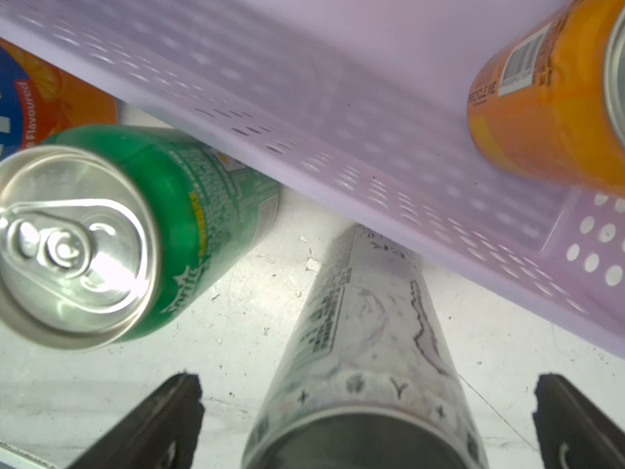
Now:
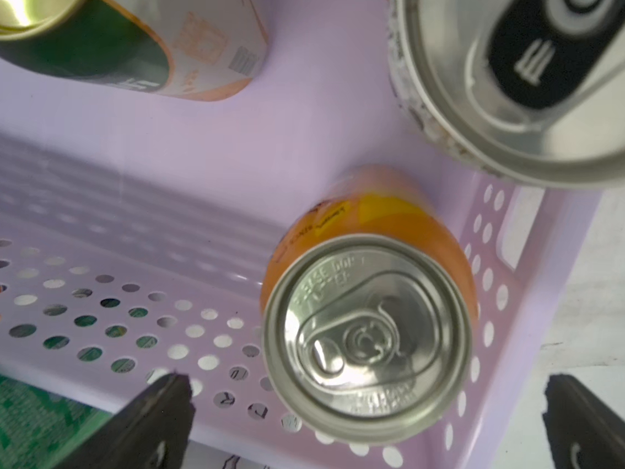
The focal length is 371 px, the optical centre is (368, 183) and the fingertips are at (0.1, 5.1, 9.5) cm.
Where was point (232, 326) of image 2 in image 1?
[378, 184]
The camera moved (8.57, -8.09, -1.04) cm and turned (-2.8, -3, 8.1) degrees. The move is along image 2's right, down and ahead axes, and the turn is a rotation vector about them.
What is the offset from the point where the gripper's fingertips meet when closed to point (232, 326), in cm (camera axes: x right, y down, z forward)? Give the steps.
Same point in image 1: (378, 184)
Lens distortion: small
With the camera's turn undone = (378, 184) rotated by (2.8, 3, -8.1) degrees = (396, 163)
Parallax in x = 396 - 232 = 164 px
Pixels from centre = 396 - 368 = 28 px
Depth = (focal length × move right - pixels from centre × move ahead) / parallax = (371 × 8.57 - 28 × (-1.04)) / 164 = (3179.47 - (-29.12)) / 164 = 3208.59 / 164 = 19.6 cm
Right of the camera ≈ -7.2 cm
Down from the camera ≈ 7.1 cm
Offset = (right, down, depth) - fingertips = (-7.2, 7.1, 19.6) - (0.1, 5.1, 9.5) = (-7.3, 2.0, 10.1) cm
Between the fingers? no
